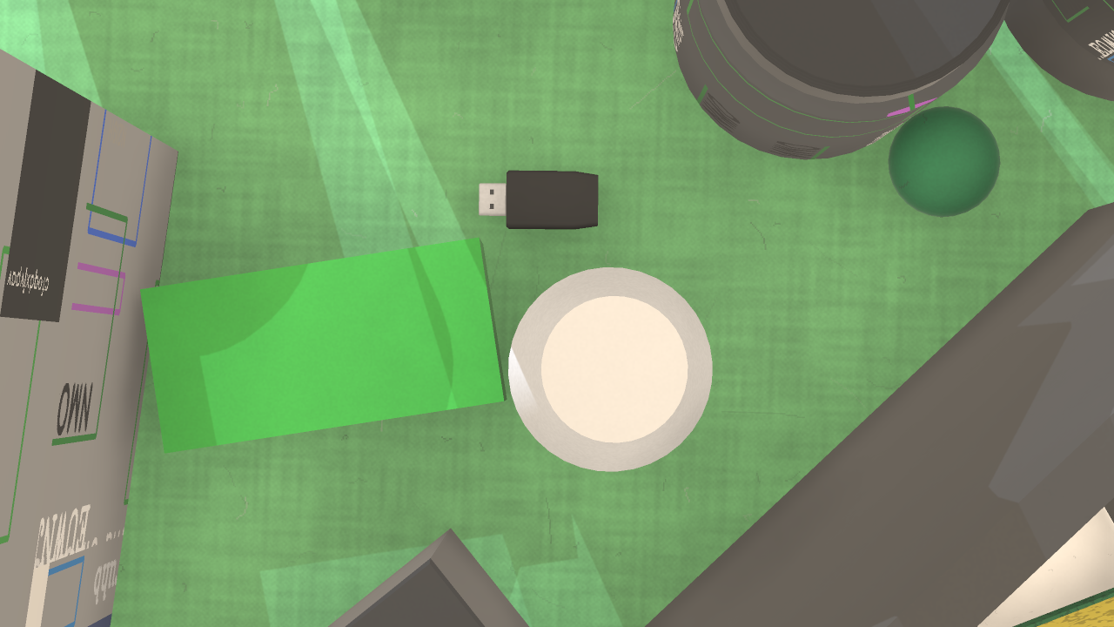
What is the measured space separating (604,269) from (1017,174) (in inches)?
5.38

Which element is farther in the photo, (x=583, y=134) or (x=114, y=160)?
(x=583, y=134)

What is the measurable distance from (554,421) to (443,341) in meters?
0.071

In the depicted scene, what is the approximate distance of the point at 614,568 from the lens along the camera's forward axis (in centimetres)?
54.7

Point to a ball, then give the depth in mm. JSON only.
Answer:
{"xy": [943, 161], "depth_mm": 522}

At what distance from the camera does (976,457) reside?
385 millimetres

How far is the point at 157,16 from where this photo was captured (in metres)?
0.550

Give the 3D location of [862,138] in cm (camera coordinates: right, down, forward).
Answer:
(7.2, -4.1, 50.5)

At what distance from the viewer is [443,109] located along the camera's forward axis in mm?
550

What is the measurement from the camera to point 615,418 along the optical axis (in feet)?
1.430

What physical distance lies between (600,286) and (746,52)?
59 millimetres

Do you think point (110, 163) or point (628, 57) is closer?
point (110, 163)

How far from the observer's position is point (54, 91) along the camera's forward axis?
415mm

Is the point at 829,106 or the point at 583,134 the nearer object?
the point at 829,106

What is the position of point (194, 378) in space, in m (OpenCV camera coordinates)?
(-0.088, 0.016, 0.519)

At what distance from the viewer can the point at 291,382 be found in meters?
0.519

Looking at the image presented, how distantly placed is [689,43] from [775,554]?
0.122 metres

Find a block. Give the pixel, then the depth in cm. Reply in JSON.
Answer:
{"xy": [323, 345], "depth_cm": 51.9}

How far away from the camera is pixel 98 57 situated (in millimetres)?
550
